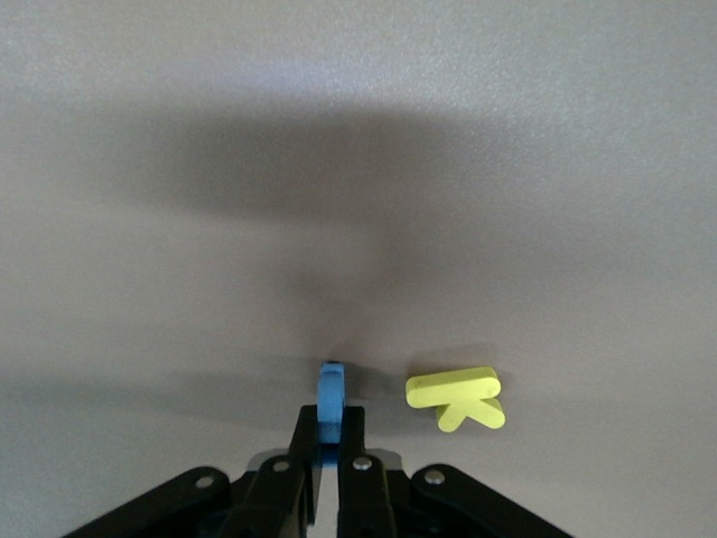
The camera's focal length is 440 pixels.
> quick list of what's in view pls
A black gripper, a blue piece between its fingers, and a yellow letter-shaped piece on a plain grey surface.
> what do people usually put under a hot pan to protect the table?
a trivet
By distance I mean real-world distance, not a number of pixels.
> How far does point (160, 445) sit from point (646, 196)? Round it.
That's roughly 20 cm.
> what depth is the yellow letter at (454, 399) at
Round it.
It's roughly 15 cm from the lens.
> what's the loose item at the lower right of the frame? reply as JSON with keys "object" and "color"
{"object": "letter-shaped piece", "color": "yellow"}
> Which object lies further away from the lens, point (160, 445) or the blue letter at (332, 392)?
That would be point (160, 445).
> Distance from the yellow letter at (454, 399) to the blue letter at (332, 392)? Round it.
Around 4 cm, point to point.
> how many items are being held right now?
just one
